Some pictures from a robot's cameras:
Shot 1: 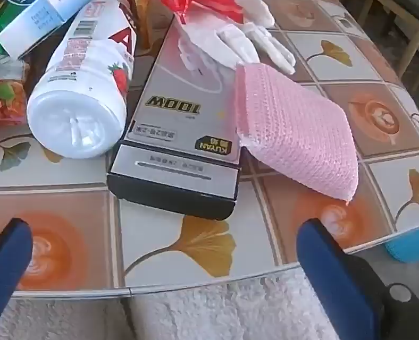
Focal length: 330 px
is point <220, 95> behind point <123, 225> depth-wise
yes
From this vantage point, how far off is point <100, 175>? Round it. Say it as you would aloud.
twenty-two centimetres
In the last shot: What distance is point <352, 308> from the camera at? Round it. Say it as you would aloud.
seven centimetres
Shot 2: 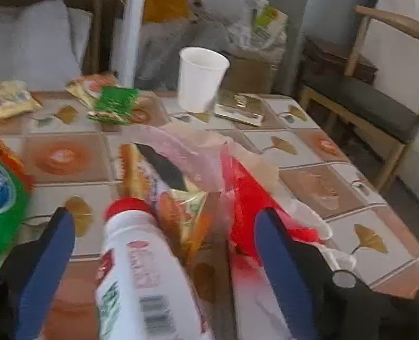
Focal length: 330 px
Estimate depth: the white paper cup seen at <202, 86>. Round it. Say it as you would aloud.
forty-seven centimetres
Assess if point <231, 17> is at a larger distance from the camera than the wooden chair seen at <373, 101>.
yes
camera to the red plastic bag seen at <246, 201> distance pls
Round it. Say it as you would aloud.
twenty-two centimetres
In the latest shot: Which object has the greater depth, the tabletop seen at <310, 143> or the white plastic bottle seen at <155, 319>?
the tabletop
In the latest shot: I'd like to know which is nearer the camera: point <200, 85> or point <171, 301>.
point <171, 301>
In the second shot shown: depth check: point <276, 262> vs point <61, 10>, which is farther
point <61, 10>
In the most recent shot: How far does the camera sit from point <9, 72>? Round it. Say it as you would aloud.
one hundred twelve centimetres
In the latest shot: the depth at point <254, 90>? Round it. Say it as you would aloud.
one hundred sixty-three centimetres
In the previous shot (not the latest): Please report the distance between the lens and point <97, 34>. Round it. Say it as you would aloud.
twenty-one centimetres
